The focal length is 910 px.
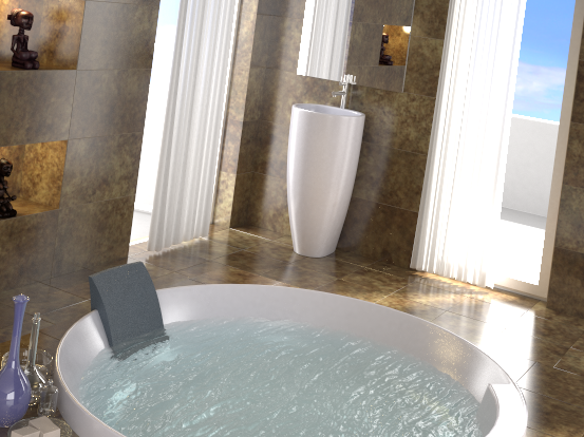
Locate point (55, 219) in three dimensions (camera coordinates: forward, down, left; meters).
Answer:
(4.79, -0.01, 1.20)

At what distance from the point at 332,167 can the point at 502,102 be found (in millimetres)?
1083

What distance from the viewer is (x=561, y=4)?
1943cm

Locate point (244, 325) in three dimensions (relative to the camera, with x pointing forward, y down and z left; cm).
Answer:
(432, 46, 21)

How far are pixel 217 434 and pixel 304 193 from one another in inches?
96.6

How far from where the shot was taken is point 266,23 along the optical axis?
6007mm

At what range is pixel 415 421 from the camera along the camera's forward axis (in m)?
3.63

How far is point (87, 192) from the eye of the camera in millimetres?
4937

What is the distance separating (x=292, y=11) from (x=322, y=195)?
4.22 feet

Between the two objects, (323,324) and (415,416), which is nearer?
(415,416)

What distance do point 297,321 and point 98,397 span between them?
121cm

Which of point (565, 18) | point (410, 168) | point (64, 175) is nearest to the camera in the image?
point (64, 175)

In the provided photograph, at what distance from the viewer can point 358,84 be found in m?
5.79

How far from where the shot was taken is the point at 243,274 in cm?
490

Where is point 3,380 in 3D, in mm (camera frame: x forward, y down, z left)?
(3092, 488, 903)

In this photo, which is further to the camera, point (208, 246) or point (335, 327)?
point (208, 246)

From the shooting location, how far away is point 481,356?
401 centimetres

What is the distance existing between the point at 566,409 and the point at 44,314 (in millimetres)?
2307

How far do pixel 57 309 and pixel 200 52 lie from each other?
1.73 m

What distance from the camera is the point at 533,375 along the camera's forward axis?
409 cm

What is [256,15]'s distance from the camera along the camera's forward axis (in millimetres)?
5881

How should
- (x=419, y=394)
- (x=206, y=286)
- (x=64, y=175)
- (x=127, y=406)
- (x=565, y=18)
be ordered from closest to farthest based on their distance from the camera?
(x=127, y=406) < (x=419, y=394) < (x=206, y=286) < (x=64, y=175) < (x=565, y=18)

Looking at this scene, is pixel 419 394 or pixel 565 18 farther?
pixel 565 18
